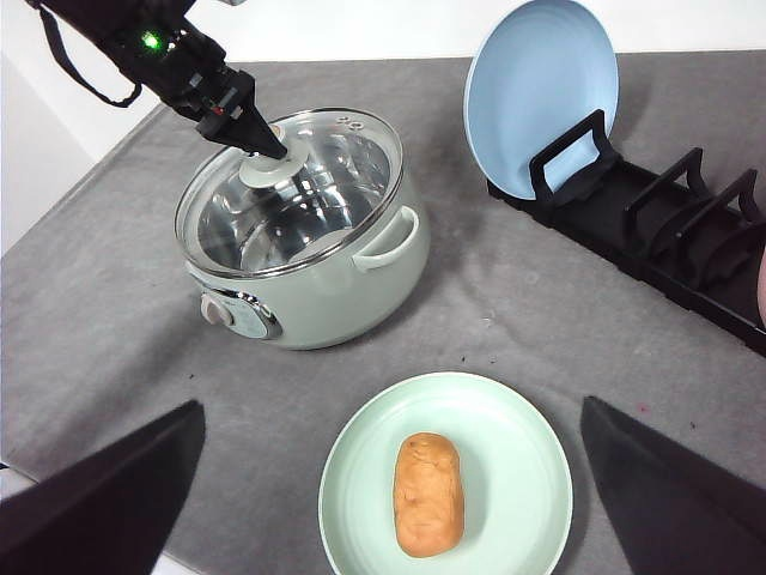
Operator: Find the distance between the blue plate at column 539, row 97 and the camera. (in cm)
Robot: 58 cm
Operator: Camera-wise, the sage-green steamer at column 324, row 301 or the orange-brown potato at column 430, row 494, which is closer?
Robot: The orange-brown potato
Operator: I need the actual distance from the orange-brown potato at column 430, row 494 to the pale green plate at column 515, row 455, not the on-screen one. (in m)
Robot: 0.09 m
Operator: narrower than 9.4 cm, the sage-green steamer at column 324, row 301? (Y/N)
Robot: N
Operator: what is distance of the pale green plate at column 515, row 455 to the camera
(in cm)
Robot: 44 cm
